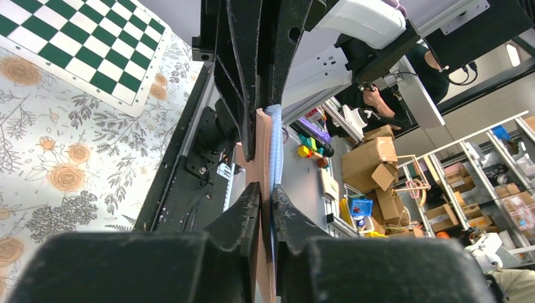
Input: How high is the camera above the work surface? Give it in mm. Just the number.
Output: 410
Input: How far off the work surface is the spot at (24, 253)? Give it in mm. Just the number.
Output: 0
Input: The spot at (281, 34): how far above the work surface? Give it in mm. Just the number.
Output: 362
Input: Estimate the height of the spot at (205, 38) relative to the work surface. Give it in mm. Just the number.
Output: 309
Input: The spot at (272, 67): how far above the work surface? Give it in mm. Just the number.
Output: 347
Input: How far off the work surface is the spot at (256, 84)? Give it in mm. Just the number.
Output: 335
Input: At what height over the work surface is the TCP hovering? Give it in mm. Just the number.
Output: 320
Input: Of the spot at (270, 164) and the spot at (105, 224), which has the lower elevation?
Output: spot at (105, 224)
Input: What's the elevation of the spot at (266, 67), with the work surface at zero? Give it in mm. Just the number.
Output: 343
